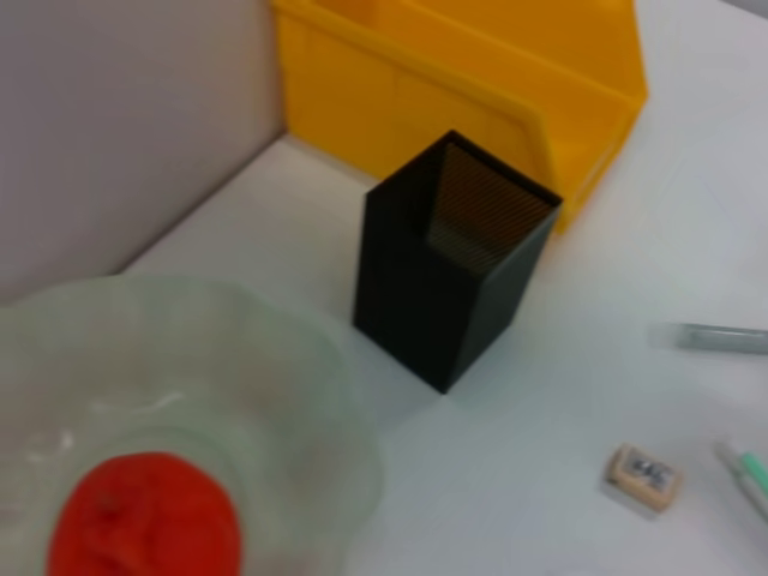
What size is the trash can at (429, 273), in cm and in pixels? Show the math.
Actual size: about 12.3 cm
Edge pixels: (384, 347), (500, 160)
Apparent size = sqrt((500 - 384)^2 + (347 - 160)^2) = 220 px
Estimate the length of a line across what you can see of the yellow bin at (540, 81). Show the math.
Actual size: about 23.6 cm
Edge pixels: (287, 114), (637, 114)
Apparent size = 637 - 287 = 350 px
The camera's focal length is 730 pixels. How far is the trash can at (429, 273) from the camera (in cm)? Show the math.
Distance = focal length * actual size / apparent size = 730 * 12.3 / 220 = 40.8 cm
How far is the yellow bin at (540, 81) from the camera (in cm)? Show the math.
Distance = focal length * actual size / apparent size = 730 * 23.6 / 350 = 49.2 cm
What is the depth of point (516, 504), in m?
0.378
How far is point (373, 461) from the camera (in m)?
0.342
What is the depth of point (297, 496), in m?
0.369
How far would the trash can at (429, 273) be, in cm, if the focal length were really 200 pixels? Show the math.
Distance = focal length * actual size / apparent size = 200 * 12.3 / 220 = 11.2 cm
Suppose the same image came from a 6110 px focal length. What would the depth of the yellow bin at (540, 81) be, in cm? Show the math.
Distance = focal length * actual size / apparent size = 6110 * 23.6 / 350 = 412.0 cm
